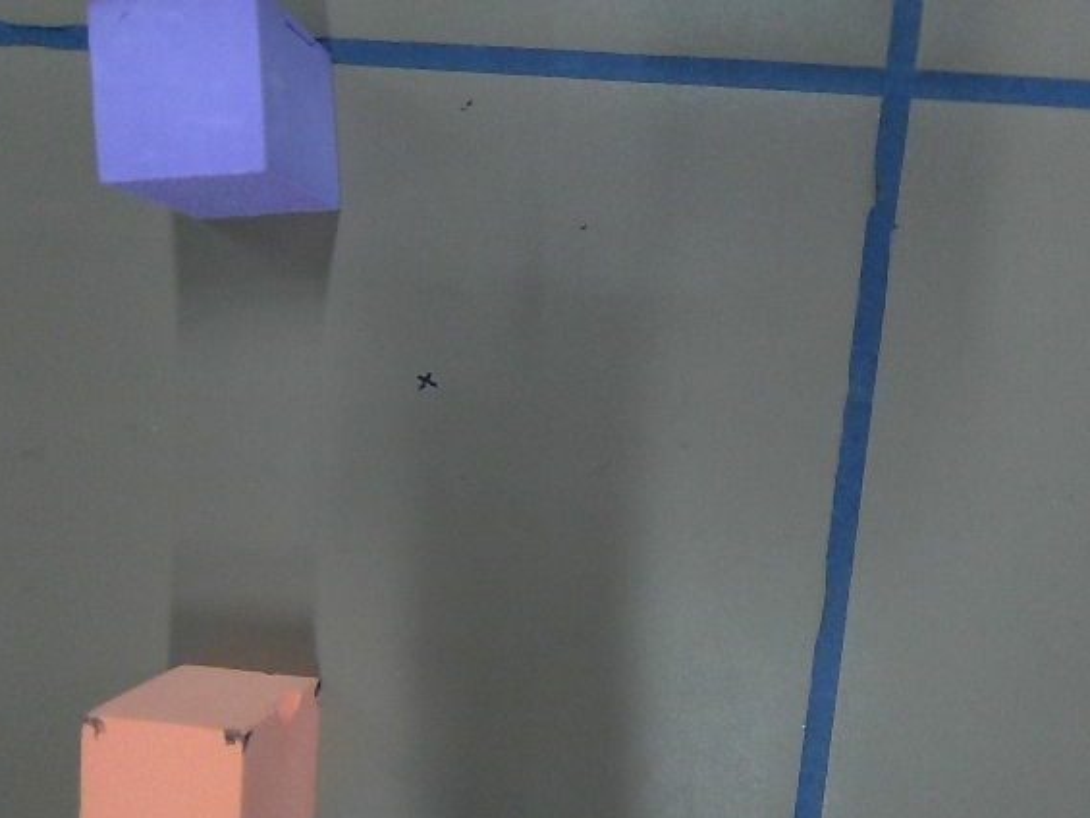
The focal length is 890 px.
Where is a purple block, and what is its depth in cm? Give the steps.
Location: (211, 87)
Edges: (95, 112), (332, 100)
Span in pixels = sqrt((332 - 95)**2 + (112 - 100)**2) = 237 px
True span ~ 8.1 cm
Distance = focal length * true span / span in pixels = 890 * 8.1 / 237 = 30.4 cm
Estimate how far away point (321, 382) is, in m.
0.355
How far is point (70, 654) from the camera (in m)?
0.375
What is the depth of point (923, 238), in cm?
32.8
